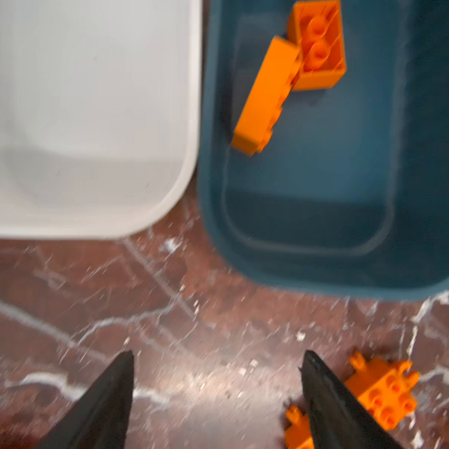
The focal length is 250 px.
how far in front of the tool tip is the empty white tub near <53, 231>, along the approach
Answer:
55 millimeters
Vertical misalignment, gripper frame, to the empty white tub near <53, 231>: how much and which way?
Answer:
up by 26 millimeters
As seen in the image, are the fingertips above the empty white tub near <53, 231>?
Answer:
no
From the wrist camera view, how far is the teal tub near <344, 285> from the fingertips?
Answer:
84 millimeters
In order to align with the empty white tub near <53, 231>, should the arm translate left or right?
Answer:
left
